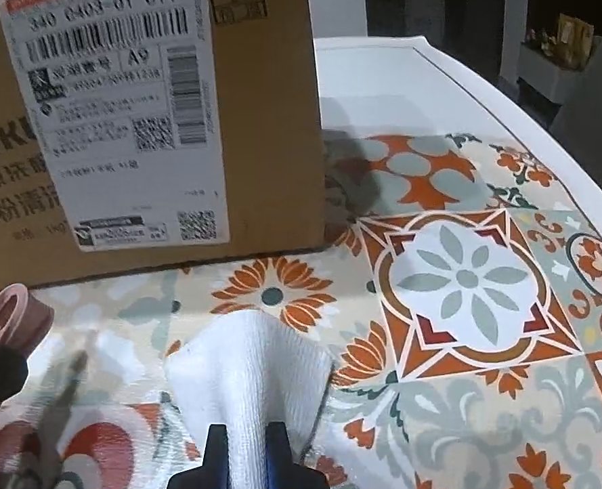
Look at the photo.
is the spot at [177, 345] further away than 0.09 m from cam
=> Yes
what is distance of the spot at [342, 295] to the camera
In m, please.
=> In camera coordinates, the spot at [342, 295] has a depth of 0.179 m.
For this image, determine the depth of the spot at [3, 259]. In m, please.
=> The z-distance from the camera to the spot at [3, 259] is 0.177 m.
